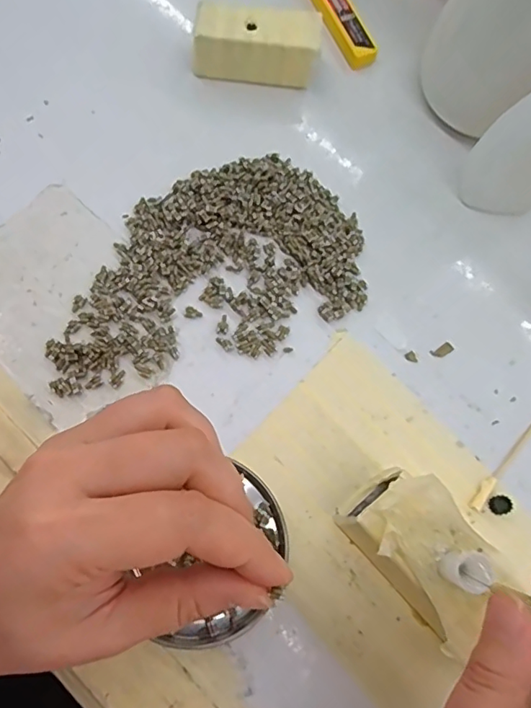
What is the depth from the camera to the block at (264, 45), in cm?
28.3
